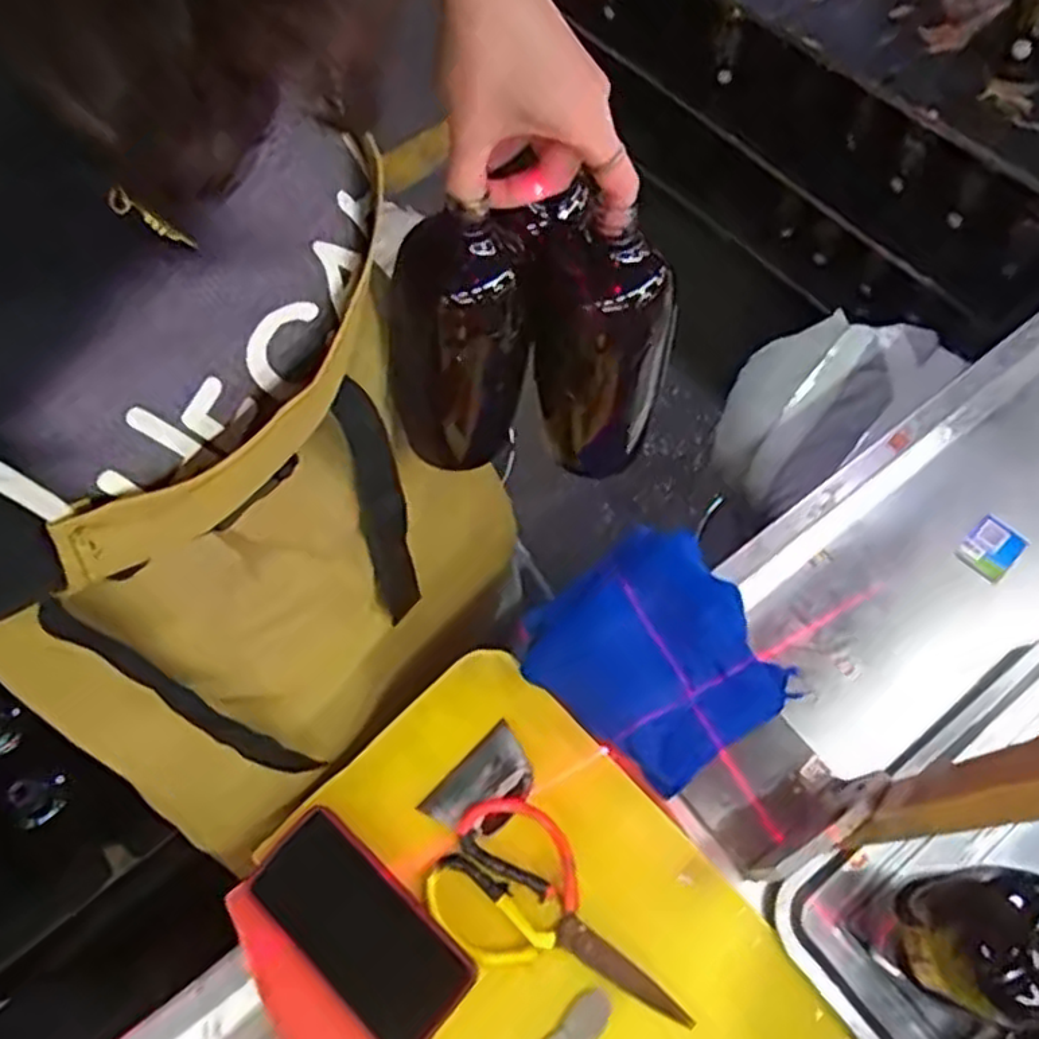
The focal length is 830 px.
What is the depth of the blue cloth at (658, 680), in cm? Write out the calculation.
Opposite edges: (584, 574), (727, 747)
Actual span ≈ 17.7 cm
Span in the image = sqrt((727 - 584)^2 + (747 - 574)^2) = 224 px
Distance = focal length * actual span / span in the image = 830 * 17.7 / 224 = 65.6 cm
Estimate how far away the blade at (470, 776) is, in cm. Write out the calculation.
Opposite edges: (422, 813), (509, 727)
Actual span ≈ 9.3 cm
Span in the image = sqrt((509 - 422)^2 + (813 - 727)^2) = 122 px
Distance = focal length * actual span / span in the image = 830 * 9.3 / 122 = 63.3 cm
